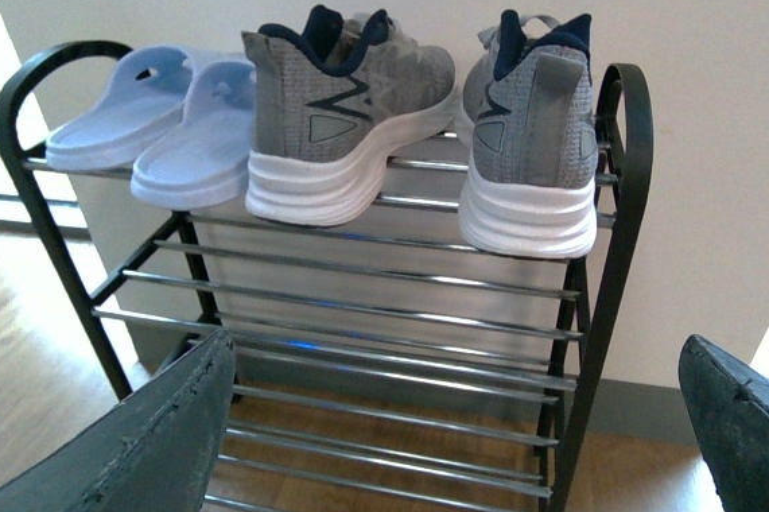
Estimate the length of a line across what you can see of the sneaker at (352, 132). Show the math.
Actual span ≈ 14.5 cm
Endpoints: (350, 19), (354, 217)
Span in the image = √((354 − 350)² + (217 − 19)²) = 198 px
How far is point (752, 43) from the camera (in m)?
0.472
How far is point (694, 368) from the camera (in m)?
0.094
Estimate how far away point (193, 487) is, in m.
0.084
